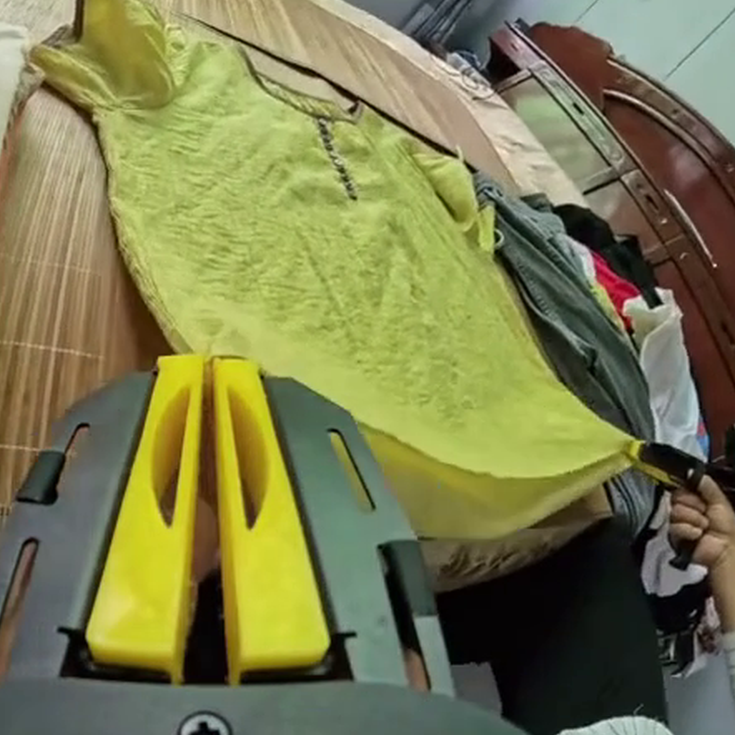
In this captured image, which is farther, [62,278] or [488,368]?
[488,368]

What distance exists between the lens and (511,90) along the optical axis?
198.7cm

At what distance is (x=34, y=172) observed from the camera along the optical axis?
1.039 feet

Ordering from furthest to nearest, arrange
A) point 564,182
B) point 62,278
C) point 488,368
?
1. point 564,182
2. point 488,368
3. point 62,278

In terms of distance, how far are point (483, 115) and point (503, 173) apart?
20.38 inches

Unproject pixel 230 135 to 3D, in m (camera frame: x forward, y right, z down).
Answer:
(0.537, -0.156, -0.294)

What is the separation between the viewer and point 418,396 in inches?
20.47

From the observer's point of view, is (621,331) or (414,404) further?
(621,331)

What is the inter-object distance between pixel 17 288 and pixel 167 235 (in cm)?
15.2

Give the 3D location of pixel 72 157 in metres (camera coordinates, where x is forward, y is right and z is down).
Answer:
(0.353, -0.261, -0.203)

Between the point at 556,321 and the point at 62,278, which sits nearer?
the point at 62,278

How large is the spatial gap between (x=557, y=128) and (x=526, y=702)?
6.419ft

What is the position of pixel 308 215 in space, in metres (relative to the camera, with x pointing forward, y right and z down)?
(0.560, -0.065, -0.185)

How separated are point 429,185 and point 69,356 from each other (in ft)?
2.431

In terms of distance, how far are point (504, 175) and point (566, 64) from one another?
114.4cm

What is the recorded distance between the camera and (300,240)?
52.3cm

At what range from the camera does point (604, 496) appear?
2.565 feet

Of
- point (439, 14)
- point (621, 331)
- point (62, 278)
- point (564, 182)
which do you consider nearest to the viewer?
point (62, 278)

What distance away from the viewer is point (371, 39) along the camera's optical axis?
136.3 centimetres

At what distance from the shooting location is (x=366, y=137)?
78.5 cm

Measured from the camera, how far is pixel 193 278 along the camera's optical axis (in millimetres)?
383

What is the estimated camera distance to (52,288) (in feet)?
0.936

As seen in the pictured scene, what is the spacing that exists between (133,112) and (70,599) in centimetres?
53.3
